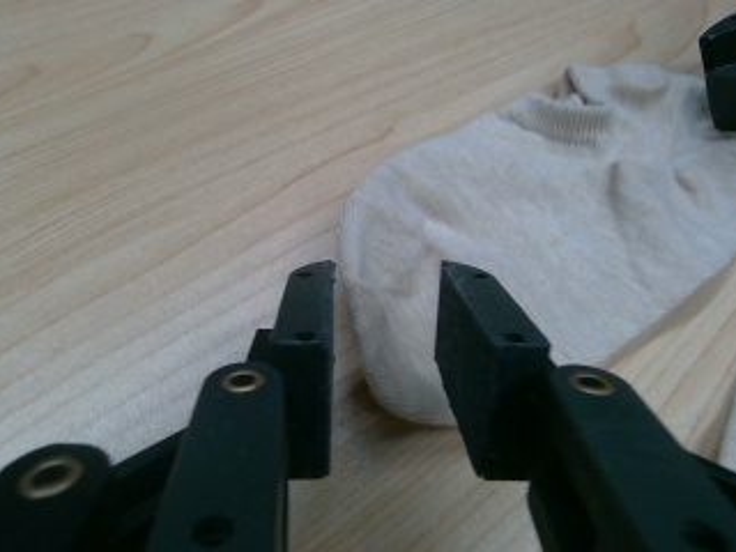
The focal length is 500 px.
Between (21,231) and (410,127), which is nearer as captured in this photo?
(21,231)

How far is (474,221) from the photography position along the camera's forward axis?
0.142m

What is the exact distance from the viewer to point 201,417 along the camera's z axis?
0.061 metres

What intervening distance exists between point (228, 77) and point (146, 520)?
6.32 inches

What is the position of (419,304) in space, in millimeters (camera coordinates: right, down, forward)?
(12, 7, 118)

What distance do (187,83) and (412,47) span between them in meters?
0.089

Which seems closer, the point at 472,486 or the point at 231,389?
the point at 231,389

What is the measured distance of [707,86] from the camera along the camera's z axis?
176 mm

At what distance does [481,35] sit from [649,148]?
8.2cm

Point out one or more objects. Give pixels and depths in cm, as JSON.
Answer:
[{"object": "sock", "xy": [562, 231], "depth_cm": 14.7}]

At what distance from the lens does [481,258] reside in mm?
133

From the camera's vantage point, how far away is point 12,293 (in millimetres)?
125

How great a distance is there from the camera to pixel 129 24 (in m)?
0.193

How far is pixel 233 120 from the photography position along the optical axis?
16.8 centimetres

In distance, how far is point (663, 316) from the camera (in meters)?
0.138

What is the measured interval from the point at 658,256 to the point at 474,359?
92 mm

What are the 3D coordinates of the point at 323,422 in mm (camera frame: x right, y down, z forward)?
(-7, 23, 77)

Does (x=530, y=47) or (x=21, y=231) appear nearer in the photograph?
(x=21, y=231)
